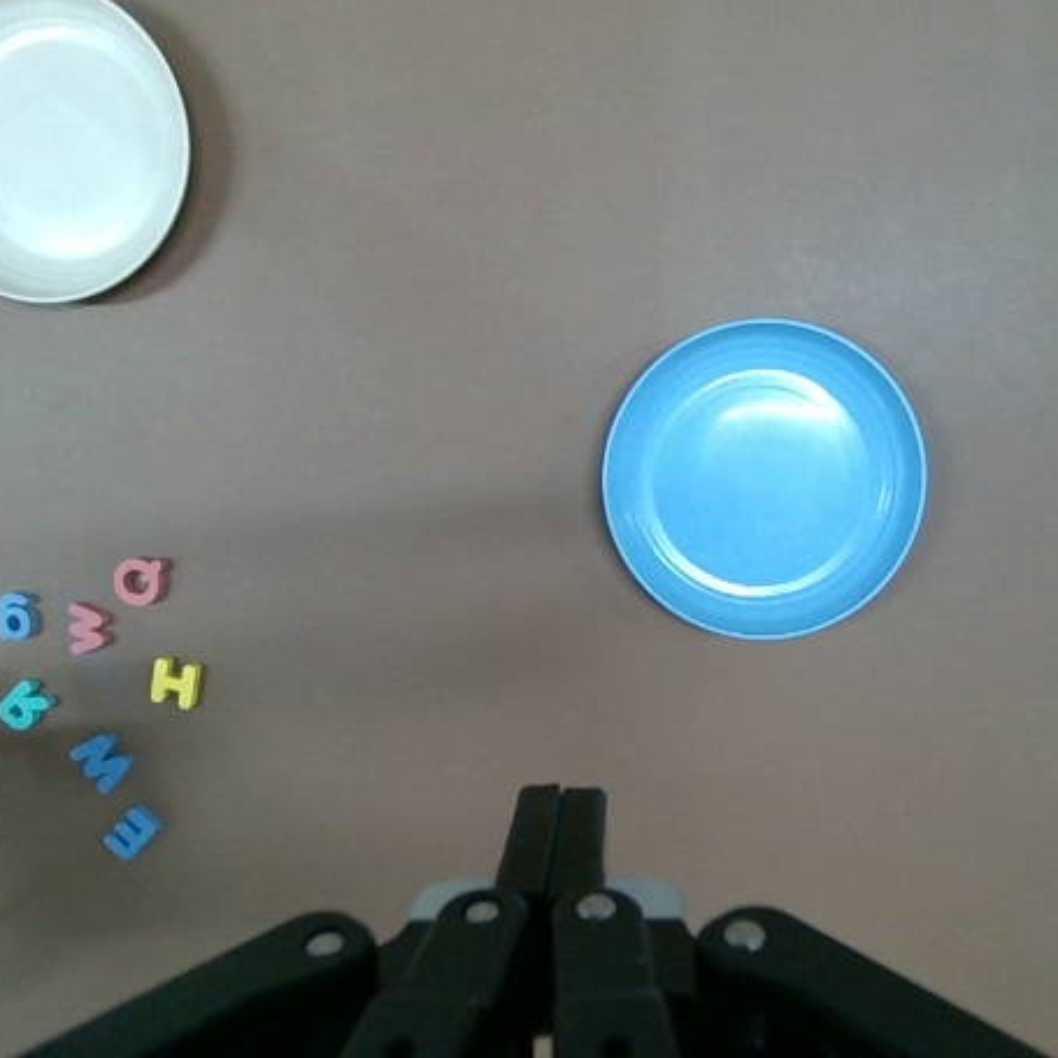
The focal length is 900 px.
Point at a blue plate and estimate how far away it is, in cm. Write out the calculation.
Pixel: (763, 482)
Edge pixels: (651, 592), (877, 366)
Size in pixels = sqrt((877 - 651)**2 + (592 - 366)**2) = 320 px
True size ~ 19.7 cm
Depth = focal length * true size / size in pixels = 900 * 19.7 / 320 = 55.4 cm
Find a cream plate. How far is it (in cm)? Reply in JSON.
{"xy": [40, 152], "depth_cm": 58.1}
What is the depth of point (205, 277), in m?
0.588
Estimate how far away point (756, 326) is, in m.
0.547
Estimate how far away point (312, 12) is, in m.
0.563
